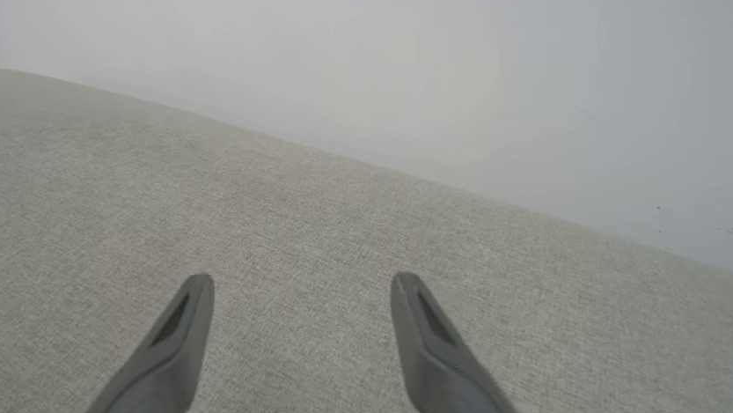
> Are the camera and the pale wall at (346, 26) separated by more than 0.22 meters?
yes
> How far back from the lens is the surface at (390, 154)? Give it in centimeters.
53.9 centimeters
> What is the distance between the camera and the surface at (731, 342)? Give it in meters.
0.246 meters
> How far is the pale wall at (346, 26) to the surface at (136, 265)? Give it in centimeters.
35.9 centimeters
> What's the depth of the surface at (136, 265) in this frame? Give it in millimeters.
215 millimeters
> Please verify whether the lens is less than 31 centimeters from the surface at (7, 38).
no
